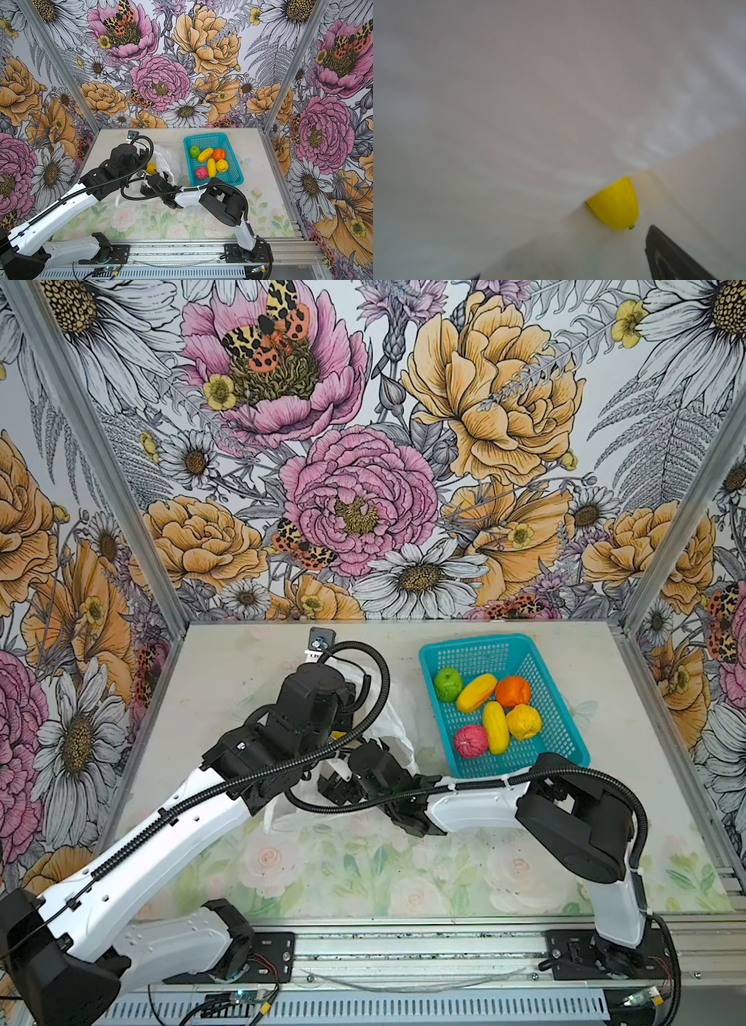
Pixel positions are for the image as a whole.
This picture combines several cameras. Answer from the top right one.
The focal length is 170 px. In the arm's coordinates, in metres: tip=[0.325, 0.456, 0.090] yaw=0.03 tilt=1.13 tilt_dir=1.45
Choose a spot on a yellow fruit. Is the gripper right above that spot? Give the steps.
Yellow fruit: pixel (615, 207)
Going straight down, the gripper lands at: (537, 250)
Gap right in the picture ≈ 0.073 m
Gap up in the picture ≈ 0.035 m
Picture right, in the arm's axes = (cos(yaw), sin(yaw)) = (cos(0.03), sin(0.03)) = (1.000, 0.030)
Picture up, in the arm's axes = (-sin(yaw), cos(yaw)) = (-0.030, 1.000)
Move = gap right · picture right + gap up · picture up = 0.073 · (1.000, 0.030) + 0.035 · (-0.030, 1.000) = (0.072, 0.037) m
Goal = tip + move = (0.325, 0.456) + (0.072, 0.037) = (0.397, 0.493) m
Length of the move = √(0.072² + 0.037²) = 0.081 m
Lined up (within 0.02 m)? 0.081 ≥ 0.02, so no
